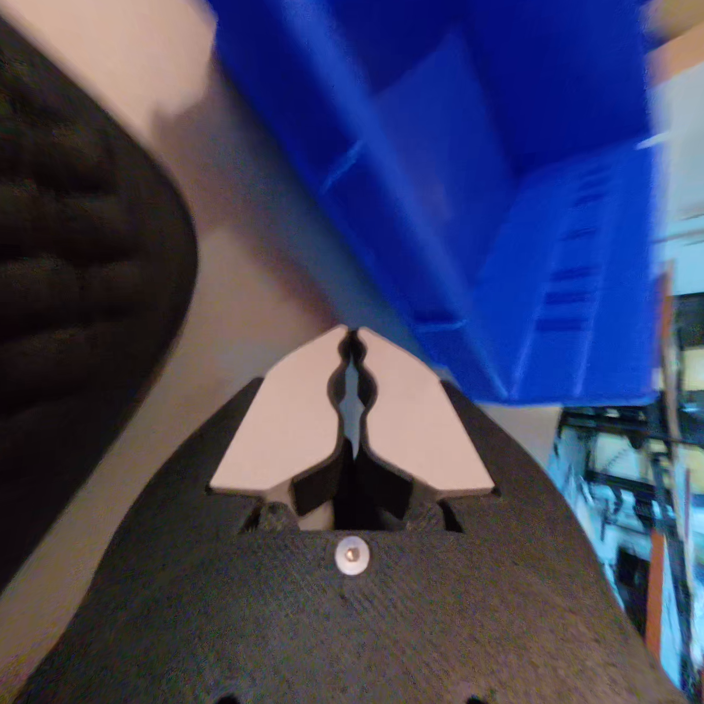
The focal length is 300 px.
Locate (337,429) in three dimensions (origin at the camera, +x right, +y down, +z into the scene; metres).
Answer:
(-0.004, 0.021, 0.078)

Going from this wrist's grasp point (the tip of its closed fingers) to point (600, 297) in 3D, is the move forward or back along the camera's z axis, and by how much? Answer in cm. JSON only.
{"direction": "forward", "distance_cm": 2.1}

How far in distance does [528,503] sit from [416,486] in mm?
23

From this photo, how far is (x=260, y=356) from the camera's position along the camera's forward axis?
4.70 inches

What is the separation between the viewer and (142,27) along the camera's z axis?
0.314 ft

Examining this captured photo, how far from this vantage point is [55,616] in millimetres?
79

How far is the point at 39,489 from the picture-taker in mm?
68

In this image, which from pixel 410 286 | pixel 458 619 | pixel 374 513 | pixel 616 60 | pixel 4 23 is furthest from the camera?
pixel 616 60

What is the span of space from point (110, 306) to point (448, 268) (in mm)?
107

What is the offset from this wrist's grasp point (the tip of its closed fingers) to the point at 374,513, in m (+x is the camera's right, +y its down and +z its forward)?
(0.012, 0.090, 0.005)

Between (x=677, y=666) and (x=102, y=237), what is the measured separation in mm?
2429

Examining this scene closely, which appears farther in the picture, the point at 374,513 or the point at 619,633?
the point at 374,513

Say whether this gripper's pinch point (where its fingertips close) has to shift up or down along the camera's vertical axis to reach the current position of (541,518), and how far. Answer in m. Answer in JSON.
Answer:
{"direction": "down", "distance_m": 0.042}

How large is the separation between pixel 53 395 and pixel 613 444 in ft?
14.17

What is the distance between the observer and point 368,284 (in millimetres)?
161

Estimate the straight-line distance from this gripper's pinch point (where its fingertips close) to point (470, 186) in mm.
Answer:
183

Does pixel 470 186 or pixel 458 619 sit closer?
pixel 458 619

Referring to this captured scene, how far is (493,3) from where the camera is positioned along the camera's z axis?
22.1 centimetres

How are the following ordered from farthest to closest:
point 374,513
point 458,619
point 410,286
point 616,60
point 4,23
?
point 616,60
point 374,513
point 410,286
point 4,23
point 458,619

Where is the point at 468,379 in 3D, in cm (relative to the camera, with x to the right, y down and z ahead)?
(6.3, 1.5, 15.9)

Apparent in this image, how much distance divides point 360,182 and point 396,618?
11.0cm

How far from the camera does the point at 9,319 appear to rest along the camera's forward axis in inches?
2.44

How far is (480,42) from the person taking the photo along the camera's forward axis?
0.24 meters

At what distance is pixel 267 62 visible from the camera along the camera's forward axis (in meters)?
0.09

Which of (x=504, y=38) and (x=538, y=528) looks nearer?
(x=538, y=528)

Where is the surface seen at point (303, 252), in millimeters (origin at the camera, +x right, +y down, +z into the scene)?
(-22, -45, 134)

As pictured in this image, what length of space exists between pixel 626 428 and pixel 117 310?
11.905 ft
